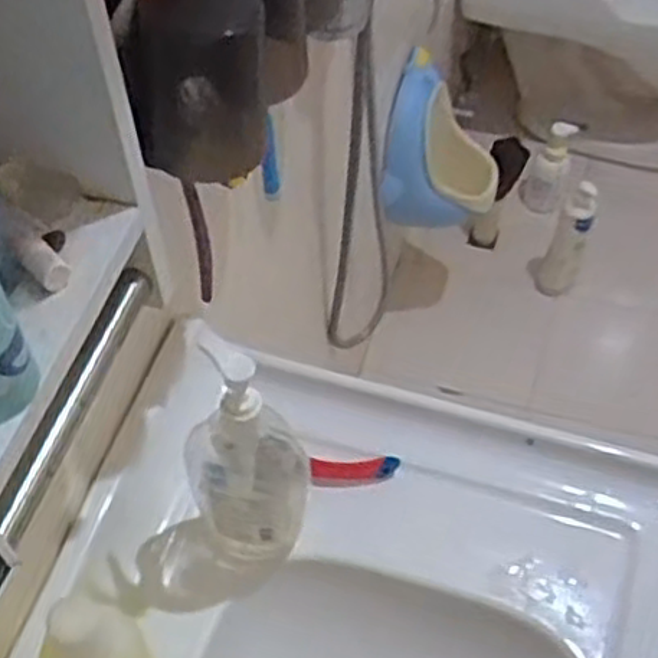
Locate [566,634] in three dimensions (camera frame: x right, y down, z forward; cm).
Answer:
(17.9, 23.0, 66.4)

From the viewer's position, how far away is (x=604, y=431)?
1703 millimetres

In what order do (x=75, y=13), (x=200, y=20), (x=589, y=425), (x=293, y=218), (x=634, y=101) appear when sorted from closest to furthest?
(x=75, y=13), (x=200, y=20), (x=293, y=218), (x=589, y=425), (x=634, y=101)

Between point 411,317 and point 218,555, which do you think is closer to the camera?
point 218,555

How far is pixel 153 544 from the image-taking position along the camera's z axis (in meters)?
0.69

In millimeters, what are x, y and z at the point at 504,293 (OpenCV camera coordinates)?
(340, -61, 1832)

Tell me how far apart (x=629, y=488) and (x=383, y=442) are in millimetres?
195

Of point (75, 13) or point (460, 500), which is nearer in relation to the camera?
point (75, 13)

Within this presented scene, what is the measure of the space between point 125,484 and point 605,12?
143.8 cm

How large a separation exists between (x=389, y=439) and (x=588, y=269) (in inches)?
47.40

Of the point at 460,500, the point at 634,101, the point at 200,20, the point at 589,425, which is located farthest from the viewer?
the point at 634,101

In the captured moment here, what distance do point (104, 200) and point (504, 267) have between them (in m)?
1.50

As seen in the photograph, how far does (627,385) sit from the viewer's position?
170.8 centimetres

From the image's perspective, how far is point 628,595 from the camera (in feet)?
2.20

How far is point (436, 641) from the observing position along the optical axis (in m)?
0.68

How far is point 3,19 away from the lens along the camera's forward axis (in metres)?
0.41

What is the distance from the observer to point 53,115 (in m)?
0.44

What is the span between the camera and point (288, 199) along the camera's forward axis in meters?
1.14

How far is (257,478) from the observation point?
0.60 meters

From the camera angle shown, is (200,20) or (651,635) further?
(651,635)

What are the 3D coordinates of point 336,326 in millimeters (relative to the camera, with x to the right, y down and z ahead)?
(9, 1, 1385)

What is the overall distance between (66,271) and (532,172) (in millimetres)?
1651

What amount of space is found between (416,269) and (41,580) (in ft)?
4.38
